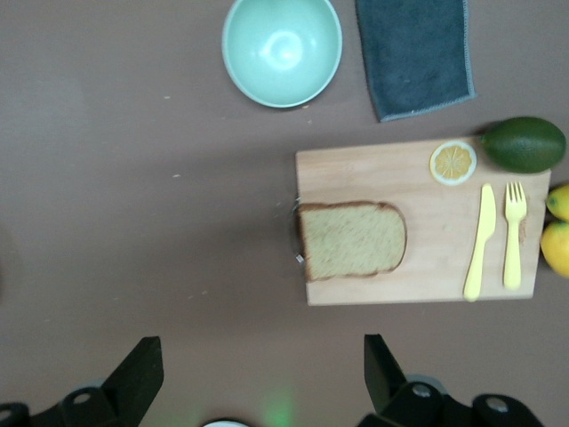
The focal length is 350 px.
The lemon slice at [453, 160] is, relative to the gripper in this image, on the right.
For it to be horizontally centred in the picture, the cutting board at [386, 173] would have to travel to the left.
